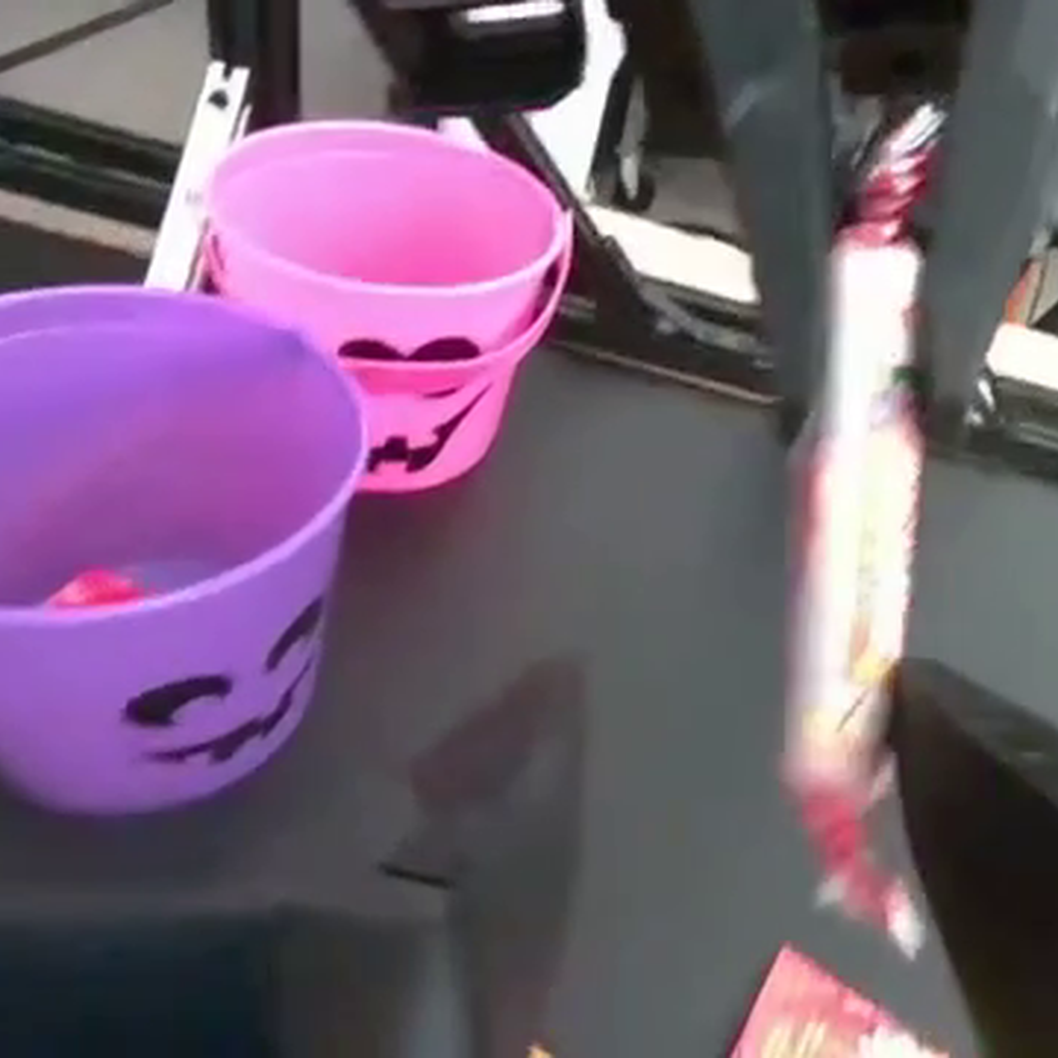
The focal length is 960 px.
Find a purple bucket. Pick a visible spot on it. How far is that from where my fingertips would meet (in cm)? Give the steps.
Where the fingertips would meet: at (746, 693), depth ≈ 10.9 cm
Purple bucket: at (72, 430), depth ≈ 32.3 cm
Ahead = object depth - fingertip depth = 32.3 - 10.9 = 21.4 cm
Right of the fingertips ≈ -21.0 cm
Down from the fingertips ≈ -5.3 cm
Distance = sqrt(ahead^2 + right^2 + down^2) = sqrt(21.4^2 + (-21.0)^2 + (-5.3)^2) = 30.4 cm
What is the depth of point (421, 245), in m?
0.456
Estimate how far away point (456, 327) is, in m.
0.371
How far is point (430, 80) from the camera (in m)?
0.178
